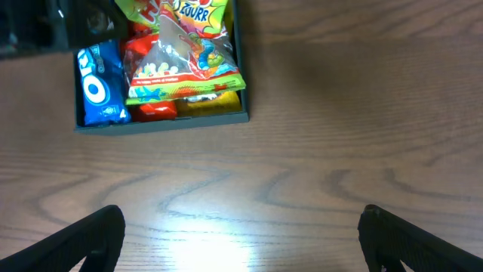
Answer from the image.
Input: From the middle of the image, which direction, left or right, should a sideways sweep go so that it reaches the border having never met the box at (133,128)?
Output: right
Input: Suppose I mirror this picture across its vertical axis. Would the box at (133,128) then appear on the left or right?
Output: right
